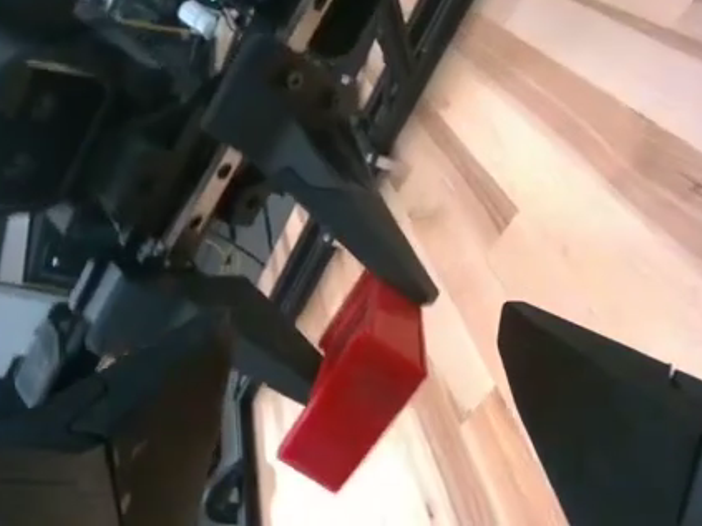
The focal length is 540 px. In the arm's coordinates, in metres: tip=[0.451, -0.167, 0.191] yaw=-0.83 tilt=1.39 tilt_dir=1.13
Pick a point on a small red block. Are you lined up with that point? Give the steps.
Small red block: pixel (374, 369)
Where the gripper would land if it went straight down: (381, 330)
Error right in the image ≈ -0.007 m
Error up in the image ≈ -0.005 m
Image right, in the arm's axes = (cos(yaw), sin(yaw)) = (cos(-0.83), sin(-0.83)) = (0.675, -0.738)
Image up, in the arm's axes = (-sin(yaw), cos(yaw)) = (0.738, 0.675)
Move = error right × image right + error up × image up = -0.007 × (0.675, -0.738) + (-0.005) × (0.738, 0.675) = (-0.008, 0.002) m
Goal = tip + move = (0.451, -0.167) + (-0.008, 0.002) = (0.443, -0.165) m
Length of the move = √((-0.008)² + 0.002²) = 0.008 m
Lined up (within 0.02 m)? 0.008 < 0.02, so yes
